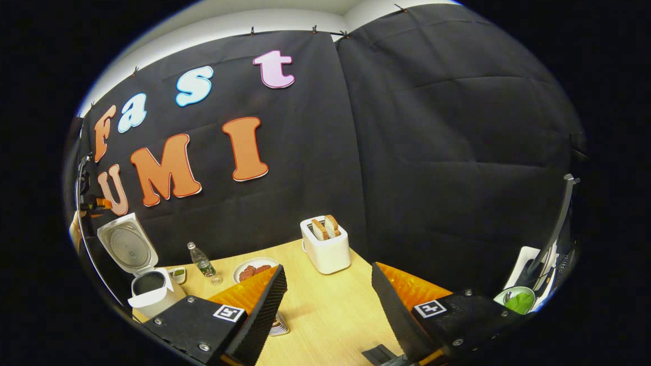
### For this image, determine the depth of the desk @ (323, 312). Roughly is fine. Tell me briefly.
The distance between the lens and the desk @ (323, 312) is 378 mm.

### How far from the camera would you say the toaster @ (326, 245) is? Roughly is fine. Tell me briefly.
Along the camera's viewing axis, the toaster @ (326, 245) is 515 mm out.

### Is the bottle @ (203, 262) nearer the camera than the surface at (382, 138), or is it the reverse? Tell me briefly.
For the bottle @ (203, 262) versus the surface at (382, 138), closer to the camera is the bottle @ (203, 262).

